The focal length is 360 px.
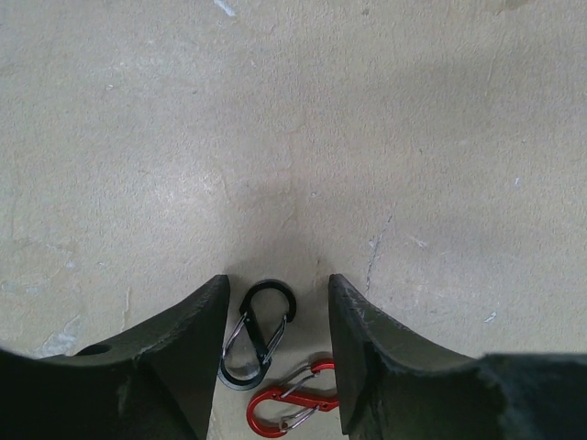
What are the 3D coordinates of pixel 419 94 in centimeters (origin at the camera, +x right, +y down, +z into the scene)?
(4.8, -5.0, 13.9)

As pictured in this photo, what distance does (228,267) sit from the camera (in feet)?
0.496

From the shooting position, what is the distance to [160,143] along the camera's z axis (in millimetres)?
143

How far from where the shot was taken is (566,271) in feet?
0.494

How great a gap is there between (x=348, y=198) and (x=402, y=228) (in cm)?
2.6

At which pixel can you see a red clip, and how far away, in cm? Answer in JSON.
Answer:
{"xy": [293, 411], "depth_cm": 16.2}

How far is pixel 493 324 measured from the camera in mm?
155

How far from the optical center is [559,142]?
0.142m

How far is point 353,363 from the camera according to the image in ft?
0.291

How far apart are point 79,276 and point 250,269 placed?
0.074 meters

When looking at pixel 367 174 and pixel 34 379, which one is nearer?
pixel 34 379

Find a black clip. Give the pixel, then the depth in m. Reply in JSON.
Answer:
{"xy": [261, 335], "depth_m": 0.155}

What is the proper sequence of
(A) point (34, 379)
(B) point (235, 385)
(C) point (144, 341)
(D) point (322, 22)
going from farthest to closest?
(B) point (235, 385) > (D) point (322, 22) > (C) point (144, 341) > (A) point (34, 379)

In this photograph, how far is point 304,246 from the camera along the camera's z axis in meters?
0.150

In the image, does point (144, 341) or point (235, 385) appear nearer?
point (144, 341)

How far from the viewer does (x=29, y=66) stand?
0.138m

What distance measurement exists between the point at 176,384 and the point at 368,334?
1.80 inches

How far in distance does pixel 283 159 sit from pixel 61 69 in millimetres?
94

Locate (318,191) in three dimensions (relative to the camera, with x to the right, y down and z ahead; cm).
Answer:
(0.8, -1.3, 14.6)
